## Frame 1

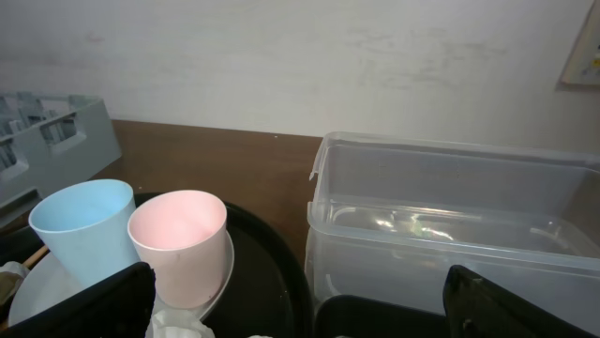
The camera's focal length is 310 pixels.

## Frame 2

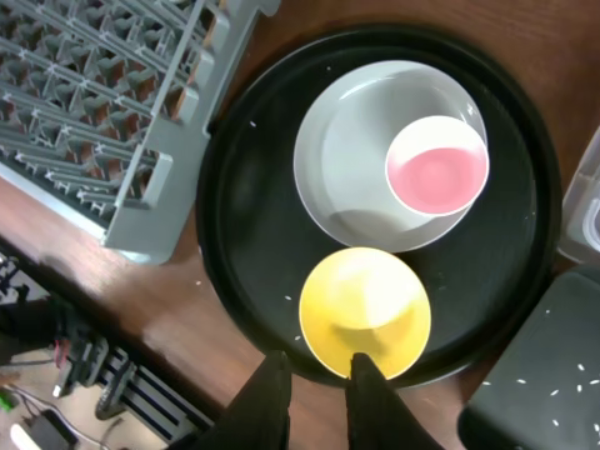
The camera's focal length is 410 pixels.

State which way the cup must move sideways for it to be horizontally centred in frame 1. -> right
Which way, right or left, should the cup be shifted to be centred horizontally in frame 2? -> left
